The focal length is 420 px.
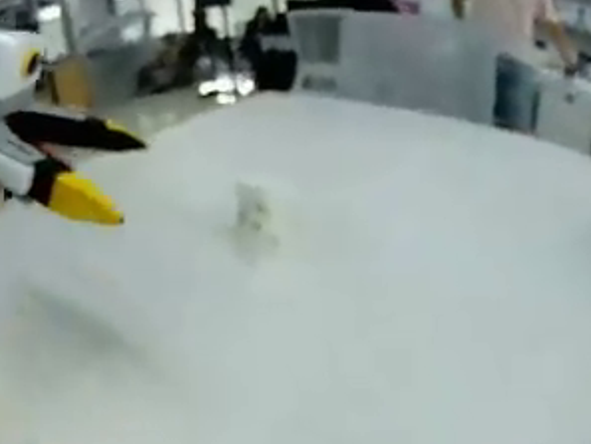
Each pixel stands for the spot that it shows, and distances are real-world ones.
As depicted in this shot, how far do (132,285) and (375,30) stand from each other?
99.9 cm

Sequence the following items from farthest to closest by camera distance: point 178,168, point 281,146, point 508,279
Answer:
point 281,146
point 178,168
point 508,279

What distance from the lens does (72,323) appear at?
0.352m

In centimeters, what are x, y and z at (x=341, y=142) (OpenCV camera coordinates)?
(9.2, -15.3, 81.1)

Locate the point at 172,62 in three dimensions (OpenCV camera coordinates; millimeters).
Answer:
(-1567, -2232, 5369)

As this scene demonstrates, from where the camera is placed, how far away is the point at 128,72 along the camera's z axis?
505.6 centimetres

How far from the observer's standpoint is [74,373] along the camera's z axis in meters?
0.295

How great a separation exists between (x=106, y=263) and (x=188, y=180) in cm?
24.2

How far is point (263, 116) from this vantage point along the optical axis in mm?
1000

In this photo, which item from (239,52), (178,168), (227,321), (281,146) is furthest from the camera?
(239,52)

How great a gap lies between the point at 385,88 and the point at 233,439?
104.8cm

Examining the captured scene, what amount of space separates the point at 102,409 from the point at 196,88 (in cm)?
578.4

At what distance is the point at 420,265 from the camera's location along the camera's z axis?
438mm

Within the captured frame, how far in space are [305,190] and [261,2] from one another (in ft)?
18.405

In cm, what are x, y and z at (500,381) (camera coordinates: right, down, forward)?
(17.3, 11.7, 29.7)

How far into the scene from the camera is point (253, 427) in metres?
0.262

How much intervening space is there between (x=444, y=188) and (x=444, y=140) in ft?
0.879

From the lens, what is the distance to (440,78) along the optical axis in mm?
1031

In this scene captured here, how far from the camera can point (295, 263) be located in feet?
1.447

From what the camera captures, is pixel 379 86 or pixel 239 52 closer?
pixel 379 86

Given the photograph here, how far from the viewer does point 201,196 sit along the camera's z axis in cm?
59.9

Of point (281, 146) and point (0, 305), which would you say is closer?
point (0, 305)
